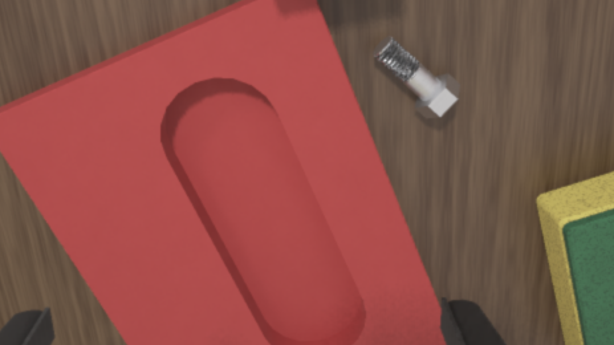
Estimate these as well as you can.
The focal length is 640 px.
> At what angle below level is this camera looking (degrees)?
65
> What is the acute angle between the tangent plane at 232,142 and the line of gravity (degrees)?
90
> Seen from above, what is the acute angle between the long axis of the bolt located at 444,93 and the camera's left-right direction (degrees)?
42
